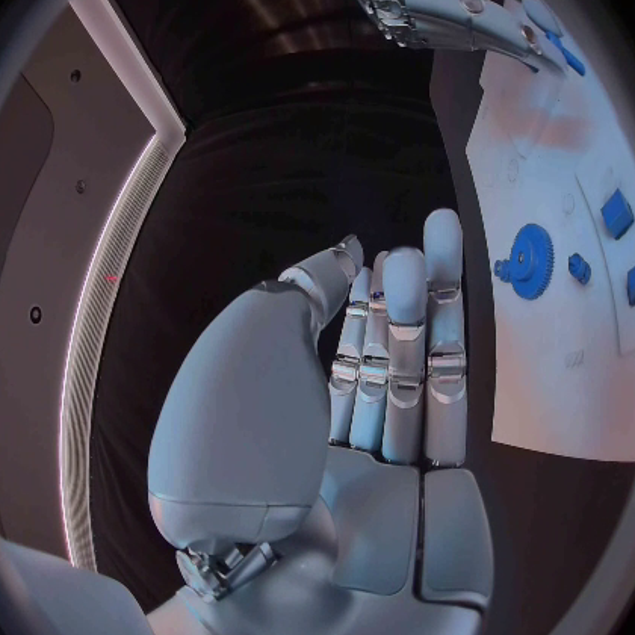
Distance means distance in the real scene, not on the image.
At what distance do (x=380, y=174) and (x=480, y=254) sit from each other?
0.587 meters

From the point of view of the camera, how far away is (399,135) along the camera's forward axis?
2.460ft

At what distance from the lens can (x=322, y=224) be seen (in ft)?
2.360

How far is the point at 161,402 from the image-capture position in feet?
2.322

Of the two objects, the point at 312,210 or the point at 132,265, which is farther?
the point at 132,265

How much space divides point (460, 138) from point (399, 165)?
46.7 centimetres

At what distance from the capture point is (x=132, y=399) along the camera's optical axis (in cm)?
74.3

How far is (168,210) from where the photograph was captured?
3.212 ft

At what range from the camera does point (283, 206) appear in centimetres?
77.5

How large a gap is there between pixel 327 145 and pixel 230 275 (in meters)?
0.624

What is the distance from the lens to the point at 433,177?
674mm

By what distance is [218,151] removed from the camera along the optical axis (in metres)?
0.994

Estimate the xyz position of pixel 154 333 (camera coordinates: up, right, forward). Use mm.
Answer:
(-55, -767, 789)

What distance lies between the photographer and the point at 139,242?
3.257 feet

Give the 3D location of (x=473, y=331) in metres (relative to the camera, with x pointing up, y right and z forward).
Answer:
(-0.017, 0.257, 0.282)

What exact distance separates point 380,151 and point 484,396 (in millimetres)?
832

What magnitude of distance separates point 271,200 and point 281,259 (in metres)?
0.247

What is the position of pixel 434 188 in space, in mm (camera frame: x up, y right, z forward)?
(399, 451, 663)

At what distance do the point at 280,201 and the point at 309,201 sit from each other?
4.83 inches
